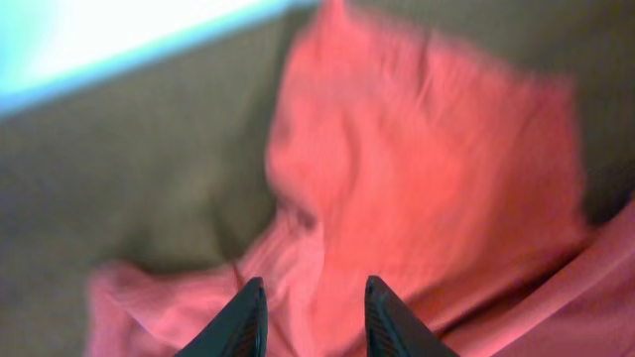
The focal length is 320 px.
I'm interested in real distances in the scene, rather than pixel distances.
Compute the norm of the vector from the spot at x=489, y=256 to the spot at x=287, y=203. Reply in plain English.
Answer:
Just about 12.1 cm.
how far away is the spot at x=500, y=60 from the camera in this shot
Reply in plain English.
Answer:
It's roughly 20.5 cm from the lens.
So how far is the spot at x=19, y=184 from the spot at x=130, y=148? Reply in plain English.
Answer:
About 5.8 cm, straight-line.
Range to the spot at x=287, y=203? Reply in plain English.
Answer:
18.1 cm or so.
camera to the spot at x=130, y=148 distance pls
Reply in plain English.
Answer:
Maybe 17.8 cm.
